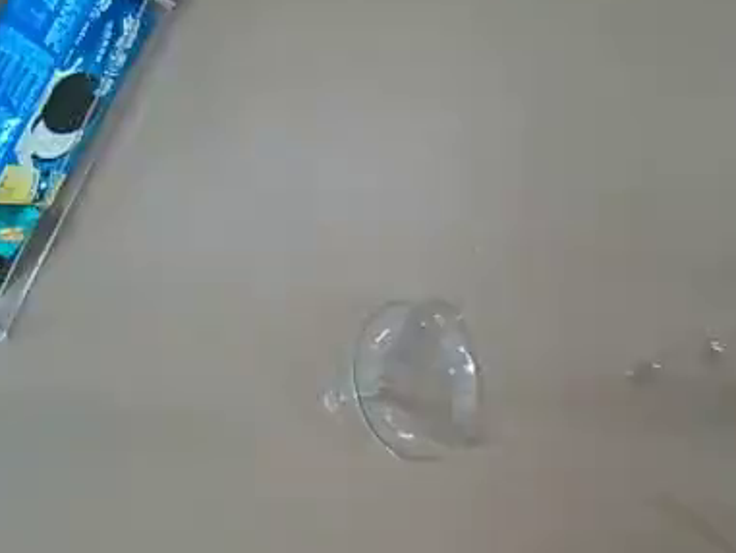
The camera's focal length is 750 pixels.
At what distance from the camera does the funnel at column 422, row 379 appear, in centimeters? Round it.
About 56 centimeters
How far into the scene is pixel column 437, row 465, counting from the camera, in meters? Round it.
About 0.56 meters
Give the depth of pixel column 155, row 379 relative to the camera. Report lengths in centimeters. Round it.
About 62 centimeters
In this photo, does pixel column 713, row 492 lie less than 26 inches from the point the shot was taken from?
Yes
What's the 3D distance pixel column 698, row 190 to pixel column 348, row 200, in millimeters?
About 248 millimeters
